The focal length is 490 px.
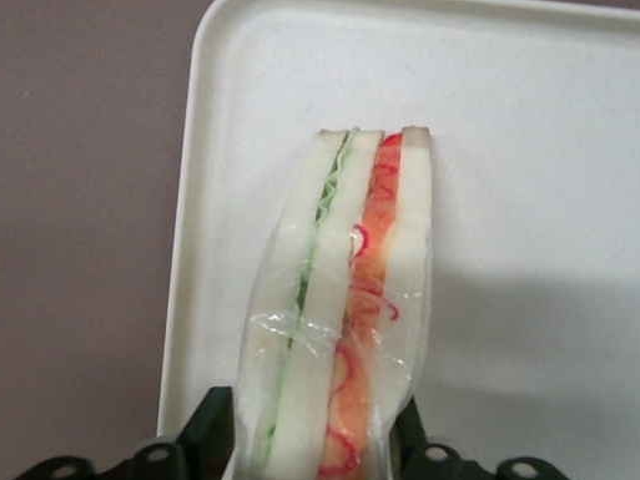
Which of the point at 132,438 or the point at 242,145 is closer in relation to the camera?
the point at 242,145

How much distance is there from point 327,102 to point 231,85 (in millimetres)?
42

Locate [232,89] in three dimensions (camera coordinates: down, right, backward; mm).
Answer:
(-64, -37, -210)

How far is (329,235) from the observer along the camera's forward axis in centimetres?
15.8

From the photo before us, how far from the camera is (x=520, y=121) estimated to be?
0.192m

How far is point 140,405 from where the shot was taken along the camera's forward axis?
23.4cm

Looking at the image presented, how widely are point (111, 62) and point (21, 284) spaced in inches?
4.47

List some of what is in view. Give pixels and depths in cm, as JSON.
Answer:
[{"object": "sandwich", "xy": [339, 324], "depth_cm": 14.1}, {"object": "tray", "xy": [570, 136], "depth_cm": 18.9}]

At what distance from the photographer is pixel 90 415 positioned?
239 millimetres

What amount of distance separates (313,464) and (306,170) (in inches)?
4.14

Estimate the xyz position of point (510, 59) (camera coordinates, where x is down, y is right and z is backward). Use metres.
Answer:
(-0.072, 0.076, -0.190)

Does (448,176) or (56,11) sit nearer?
(448,176)

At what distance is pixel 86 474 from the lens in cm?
10.8

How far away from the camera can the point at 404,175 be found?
17.7 centimetres

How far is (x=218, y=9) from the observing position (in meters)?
0.198

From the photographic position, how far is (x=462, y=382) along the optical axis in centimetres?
20.4

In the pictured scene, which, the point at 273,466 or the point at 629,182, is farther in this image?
the point at 629,182

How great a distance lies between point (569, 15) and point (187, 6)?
15.6 centimetres
